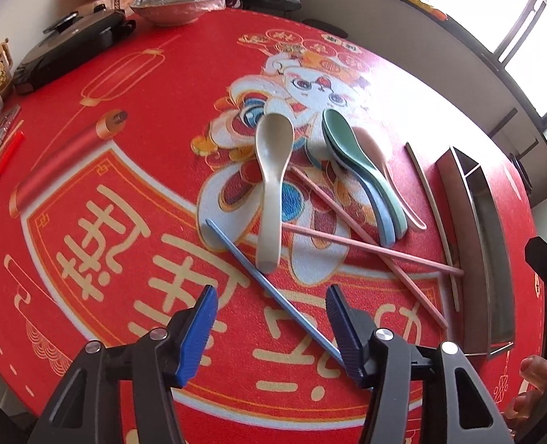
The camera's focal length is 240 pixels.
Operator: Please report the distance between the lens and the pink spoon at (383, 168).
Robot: 22.8 cm
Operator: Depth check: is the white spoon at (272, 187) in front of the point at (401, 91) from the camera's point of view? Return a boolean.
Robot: true
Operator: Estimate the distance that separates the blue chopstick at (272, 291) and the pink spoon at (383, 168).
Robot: 17.1 cm
